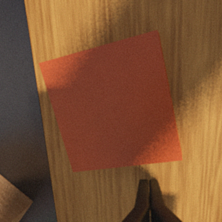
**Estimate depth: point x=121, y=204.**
approx. 12.5 centimetres

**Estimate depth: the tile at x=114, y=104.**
approx. 10.1 centimetres

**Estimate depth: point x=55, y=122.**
approx. 12.7 centimetres

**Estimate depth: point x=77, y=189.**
approx. 13.4 centimetres

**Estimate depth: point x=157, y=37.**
approx. 8.6 centimetres

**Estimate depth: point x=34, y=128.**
approx. 13.3 centimetres

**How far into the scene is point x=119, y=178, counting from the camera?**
approx. 12.0 centimetres

